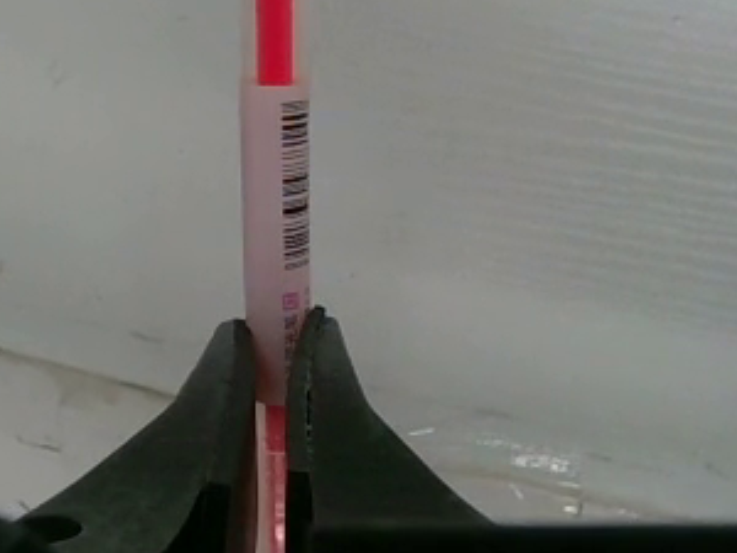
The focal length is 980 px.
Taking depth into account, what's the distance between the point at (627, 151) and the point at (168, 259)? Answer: Roughly 5.7 inches.
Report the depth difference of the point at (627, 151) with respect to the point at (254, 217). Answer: Roughly 5.6 inches.
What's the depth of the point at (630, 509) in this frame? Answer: Roughly 11.6 inches.
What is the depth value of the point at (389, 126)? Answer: Roughly 11.5 inches.
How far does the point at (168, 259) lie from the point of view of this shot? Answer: Roughly 12.3 inches.
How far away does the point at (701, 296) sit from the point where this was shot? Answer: Roughly 11.1 inches.
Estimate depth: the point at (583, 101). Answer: Roughly 11.0 inches.
